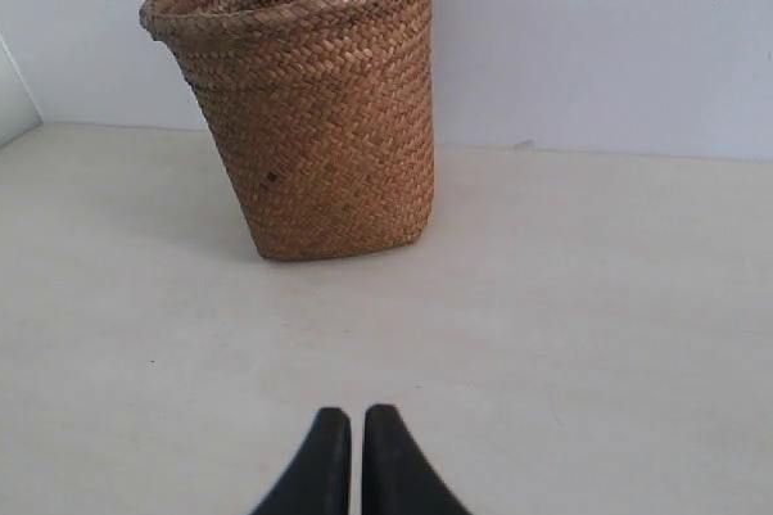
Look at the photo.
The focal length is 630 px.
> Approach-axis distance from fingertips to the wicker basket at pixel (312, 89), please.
39.9 centimetres
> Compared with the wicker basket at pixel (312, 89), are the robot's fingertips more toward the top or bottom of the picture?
bottom
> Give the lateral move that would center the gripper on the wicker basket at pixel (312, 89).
left by 3.1 centimetres
